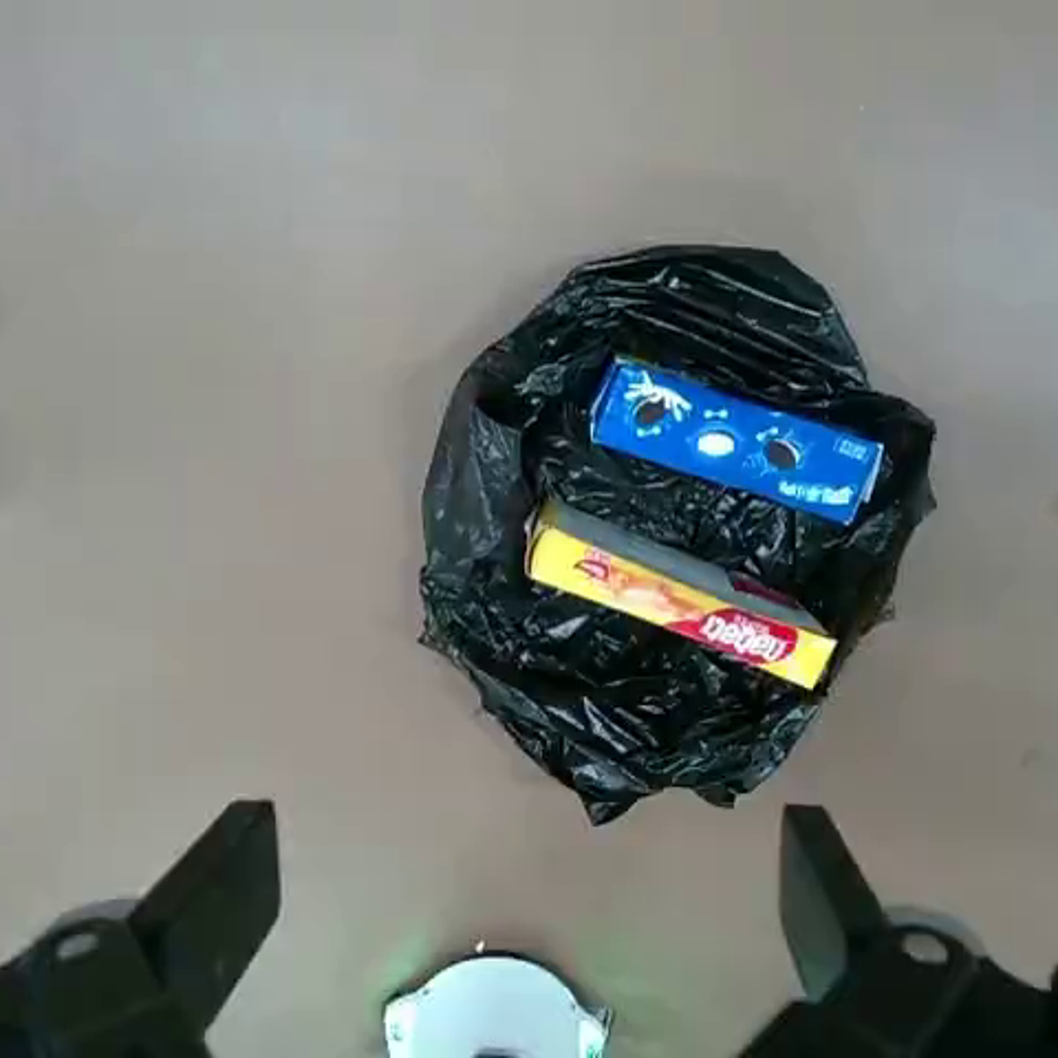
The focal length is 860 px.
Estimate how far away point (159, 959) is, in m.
0.10
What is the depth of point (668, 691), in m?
0.63
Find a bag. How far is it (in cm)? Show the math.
Position in the image: (598, 706)
Edges: (481, 697), (859, 349)
Apparent size = sqrt((859 - 481)^2 + (697 - 349)^2) = 514 px
Physical size: about 33.5 cm
Depth = focal length * physical size / apparent size = 860 * 33.5 / 514 = 56.1 cm
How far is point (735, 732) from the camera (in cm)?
59.3
